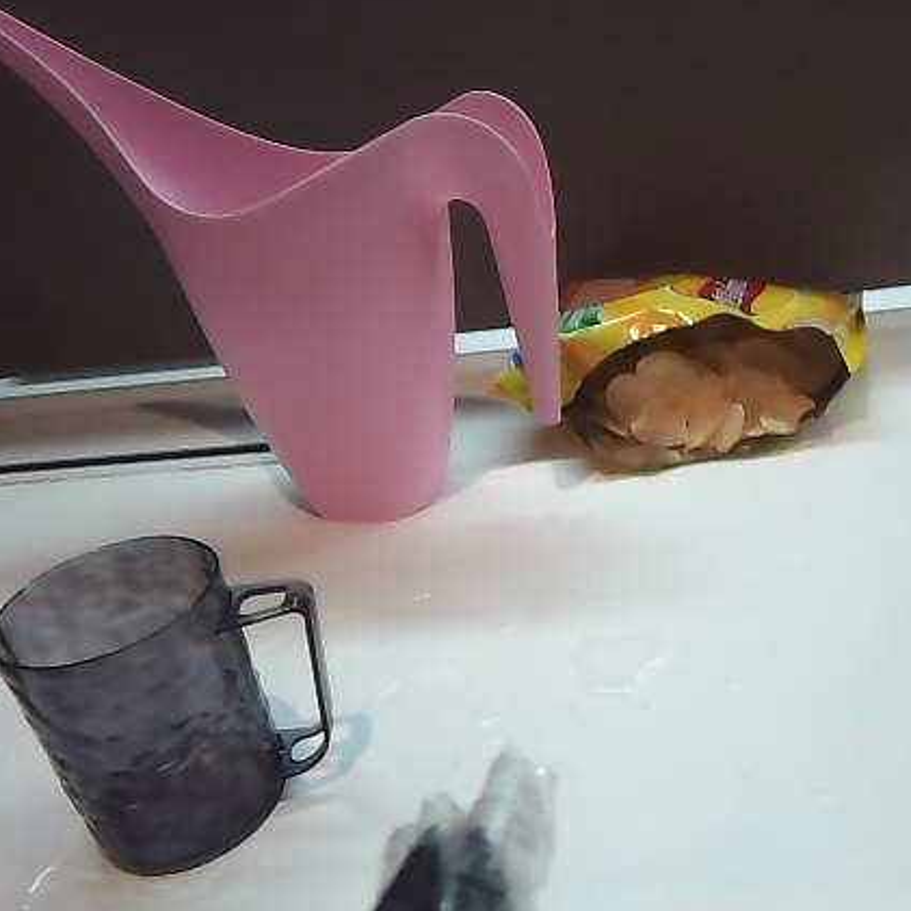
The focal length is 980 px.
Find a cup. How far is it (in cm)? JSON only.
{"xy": [124, 656], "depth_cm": 31.4}
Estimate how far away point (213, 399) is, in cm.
76.1
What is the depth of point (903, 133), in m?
0.625
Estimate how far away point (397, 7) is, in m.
0.619
